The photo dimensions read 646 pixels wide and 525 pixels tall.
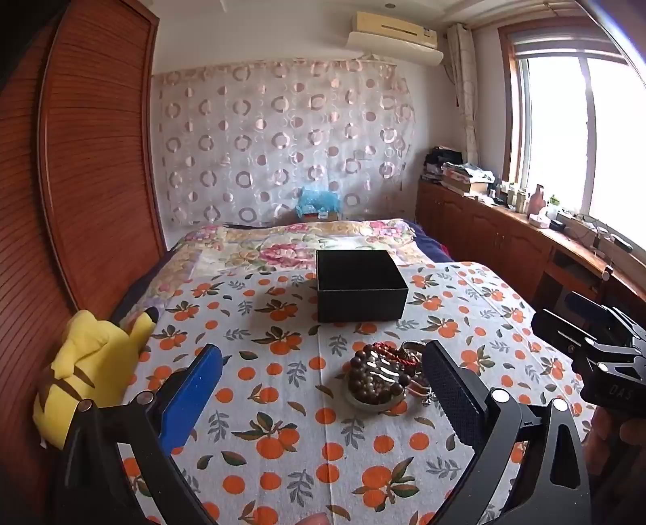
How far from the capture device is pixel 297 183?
205.3 cm

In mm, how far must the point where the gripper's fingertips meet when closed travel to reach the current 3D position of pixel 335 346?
196

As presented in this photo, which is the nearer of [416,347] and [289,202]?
[416,347]

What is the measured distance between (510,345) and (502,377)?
2.99 inches

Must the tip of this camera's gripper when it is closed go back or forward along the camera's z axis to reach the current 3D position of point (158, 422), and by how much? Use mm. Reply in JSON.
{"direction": "back", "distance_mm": 77}

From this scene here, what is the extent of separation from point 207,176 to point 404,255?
1.715 meters

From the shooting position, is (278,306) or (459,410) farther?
(278,306)

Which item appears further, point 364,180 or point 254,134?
point 364,180

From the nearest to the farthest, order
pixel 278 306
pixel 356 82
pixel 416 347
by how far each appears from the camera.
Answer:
pixel 416 347
pixel 278 306
pixel 356 82

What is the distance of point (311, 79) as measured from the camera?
159.4 centimetres

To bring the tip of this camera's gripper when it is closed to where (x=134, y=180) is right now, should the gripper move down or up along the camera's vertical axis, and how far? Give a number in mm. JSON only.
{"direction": "up", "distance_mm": 473}

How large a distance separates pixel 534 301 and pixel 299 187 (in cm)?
198.9

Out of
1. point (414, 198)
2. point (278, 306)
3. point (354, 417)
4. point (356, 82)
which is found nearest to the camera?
point (354, 417)

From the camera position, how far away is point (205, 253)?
115.4 centimetres

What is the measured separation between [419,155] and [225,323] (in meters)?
2.326

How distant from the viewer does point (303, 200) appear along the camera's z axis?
2110mm

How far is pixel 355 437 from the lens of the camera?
0.673 ft

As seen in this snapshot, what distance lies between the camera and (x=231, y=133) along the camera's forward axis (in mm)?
1720

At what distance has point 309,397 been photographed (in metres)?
0.248

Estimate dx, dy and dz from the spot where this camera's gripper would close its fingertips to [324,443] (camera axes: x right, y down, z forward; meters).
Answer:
(0.002, 0.128, 0.069)

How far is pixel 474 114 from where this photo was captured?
1.537 metres

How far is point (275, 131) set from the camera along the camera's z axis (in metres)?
1.786

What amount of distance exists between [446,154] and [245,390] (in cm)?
230.9

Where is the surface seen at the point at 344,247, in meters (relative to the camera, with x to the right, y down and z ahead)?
(0.114, -0.142, 1.286)

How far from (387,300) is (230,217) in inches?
80.25

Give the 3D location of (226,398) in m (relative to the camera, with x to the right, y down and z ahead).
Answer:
(-0.108, 0.139, 0.240)

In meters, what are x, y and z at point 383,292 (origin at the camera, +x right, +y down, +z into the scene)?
(0.082, 0.024, 0.331)
